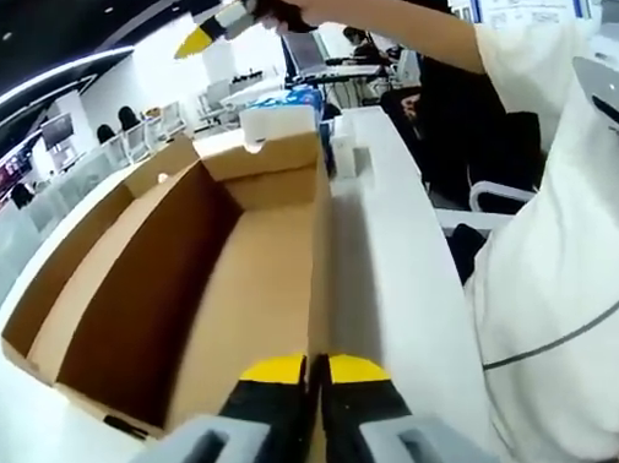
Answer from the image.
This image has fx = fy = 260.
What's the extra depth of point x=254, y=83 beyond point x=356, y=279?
about 3703 millimetres

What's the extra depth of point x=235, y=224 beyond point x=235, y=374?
about 156 millimetres

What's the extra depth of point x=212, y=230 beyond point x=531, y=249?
about 119 millimetres

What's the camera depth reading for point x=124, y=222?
about 256 millimetres

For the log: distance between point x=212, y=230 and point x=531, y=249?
about 337 millimetres

